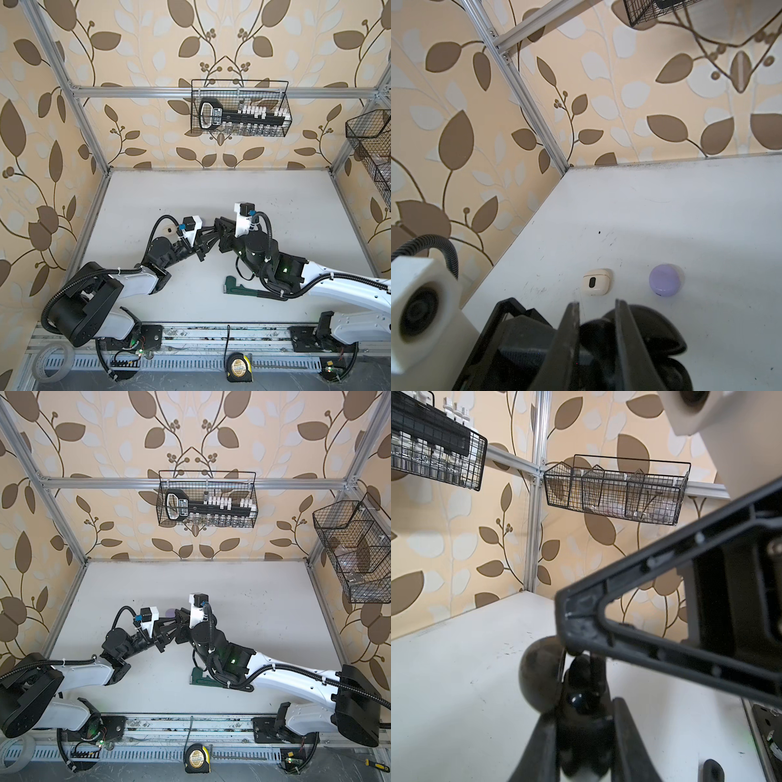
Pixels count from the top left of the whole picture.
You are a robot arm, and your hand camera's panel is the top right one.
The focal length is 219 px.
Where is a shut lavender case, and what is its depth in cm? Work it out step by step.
Location: (665, 279)
Opposite edges: (649, 284), (679, 277)
Size in pixels = sqrt((679 - 649)^2 + (284 - 277)^2) = 31 px
Actual size ≈ 4.9 cm
Depth = focal length * actual size / size in pixels = 219 * 4.9 / 31 = 34.6 cm
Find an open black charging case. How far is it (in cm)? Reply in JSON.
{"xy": [651, 329], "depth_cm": 10.1}
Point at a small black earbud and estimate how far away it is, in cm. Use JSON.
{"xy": [592, 333], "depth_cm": 9.3}
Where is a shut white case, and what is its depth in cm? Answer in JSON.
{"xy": [595, 281], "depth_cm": 40.6}
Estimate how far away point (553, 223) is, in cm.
62.3
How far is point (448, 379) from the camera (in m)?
0.12
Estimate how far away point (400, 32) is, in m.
0.49
